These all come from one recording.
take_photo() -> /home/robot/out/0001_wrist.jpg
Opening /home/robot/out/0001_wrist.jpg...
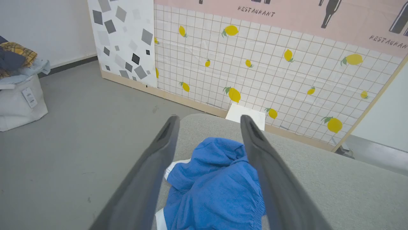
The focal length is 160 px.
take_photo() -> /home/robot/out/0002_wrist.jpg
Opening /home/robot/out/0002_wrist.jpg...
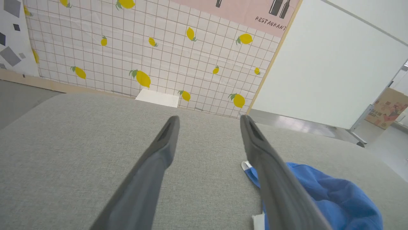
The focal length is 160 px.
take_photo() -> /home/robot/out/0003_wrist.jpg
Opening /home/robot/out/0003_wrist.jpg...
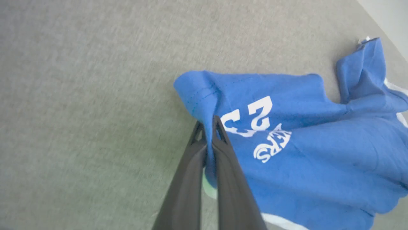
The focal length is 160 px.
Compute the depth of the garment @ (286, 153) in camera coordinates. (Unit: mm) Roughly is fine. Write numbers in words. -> one hundred twenty-nine millimetres
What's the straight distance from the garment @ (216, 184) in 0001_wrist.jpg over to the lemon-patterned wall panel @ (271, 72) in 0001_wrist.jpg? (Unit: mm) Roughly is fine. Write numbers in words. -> seven hundred fifty millimetres
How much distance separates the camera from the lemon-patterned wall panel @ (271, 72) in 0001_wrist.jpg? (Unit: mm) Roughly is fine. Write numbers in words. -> eight hundred twenty-seven millimetres
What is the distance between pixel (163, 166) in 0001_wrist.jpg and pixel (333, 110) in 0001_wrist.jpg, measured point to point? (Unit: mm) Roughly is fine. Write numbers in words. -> one thousand twenty-two millimetres
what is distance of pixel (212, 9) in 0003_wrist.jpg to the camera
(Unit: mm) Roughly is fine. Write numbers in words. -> one hundred thirty-five millimetres
